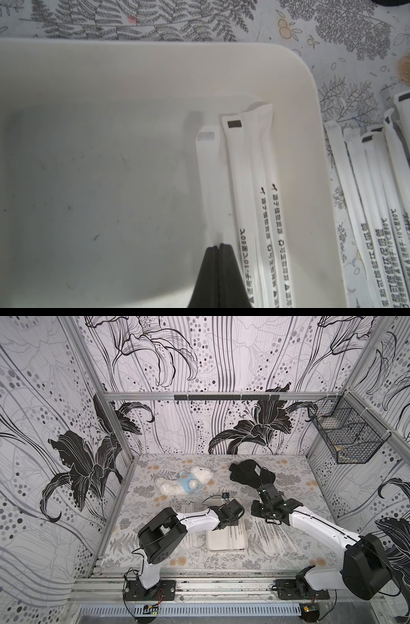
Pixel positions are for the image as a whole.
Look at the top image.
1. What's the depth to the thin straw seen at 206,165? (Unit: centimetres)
Approximately 11.7 centimetres.
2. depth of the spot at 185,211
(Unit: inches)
I'd estimate 4.5 inches.
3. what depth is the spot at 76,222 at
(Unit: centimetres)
The spot at 76,222 sits about 10.5 centimetres away.
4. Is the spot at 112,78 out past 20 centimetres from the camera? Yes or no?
no
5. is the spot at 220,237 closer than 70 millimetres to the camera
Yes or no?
no
